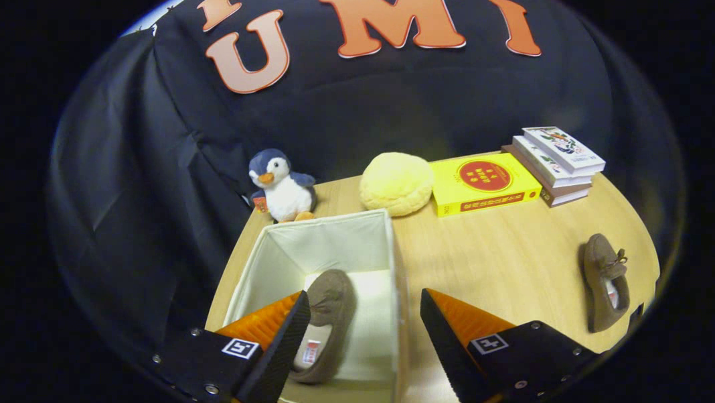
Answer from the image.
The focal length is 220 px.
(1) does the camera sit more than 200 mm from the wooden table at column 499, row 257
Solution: Yes.
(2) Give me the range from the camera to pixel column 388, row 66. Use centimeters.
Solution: Approx. 49.3 cm.
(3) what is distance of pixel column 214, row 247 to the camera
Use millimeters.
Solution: Approx. 774 mm.
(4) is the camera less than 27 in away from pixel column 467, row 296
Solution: Yes.
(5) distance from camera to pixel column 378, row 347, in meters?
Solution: Approx. 0.257 m.
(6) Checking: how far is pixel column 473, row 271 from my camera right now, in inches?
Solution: Approx. 12.8 in.
